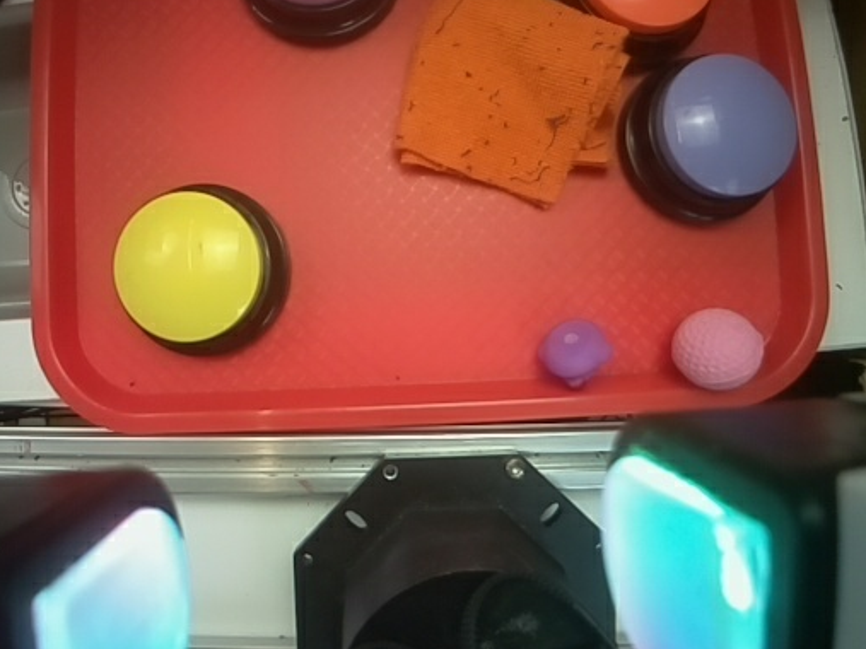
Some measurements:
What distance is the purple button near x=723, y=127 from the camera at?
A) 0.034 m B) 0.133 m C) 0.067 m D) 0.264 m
D
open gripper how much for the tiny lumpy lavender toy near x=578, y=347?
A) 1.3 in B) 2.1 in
A
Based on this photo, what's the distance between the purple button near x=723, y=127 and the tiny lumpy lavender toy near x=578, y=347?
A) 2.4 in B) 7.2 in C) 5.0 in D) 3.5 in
C
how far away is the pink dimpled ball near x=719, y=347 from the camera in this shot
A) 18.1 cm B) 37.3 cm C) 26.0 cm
C
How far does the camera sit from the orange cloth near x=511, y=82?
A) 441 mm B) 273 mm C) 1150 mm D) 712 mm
B
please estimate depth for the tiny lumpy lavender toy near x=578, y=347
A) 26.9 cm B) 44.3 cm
A
